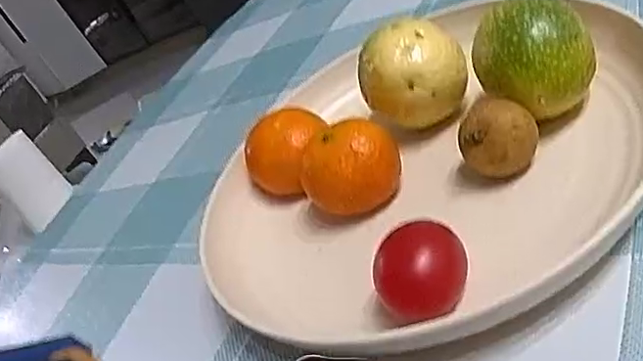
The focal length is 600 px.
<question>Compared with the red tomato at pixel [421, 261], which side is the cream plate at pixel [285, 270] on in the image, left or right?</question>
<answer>left</answer>
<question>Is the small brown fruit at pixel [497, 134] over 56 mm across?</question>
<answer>no</answer>
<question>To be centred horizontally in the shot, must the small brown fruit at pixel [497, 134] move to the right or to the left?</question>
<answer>left</answer>
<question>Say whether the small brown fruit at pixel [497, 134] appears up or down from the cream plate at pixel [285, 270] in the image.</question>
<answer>up</answer>
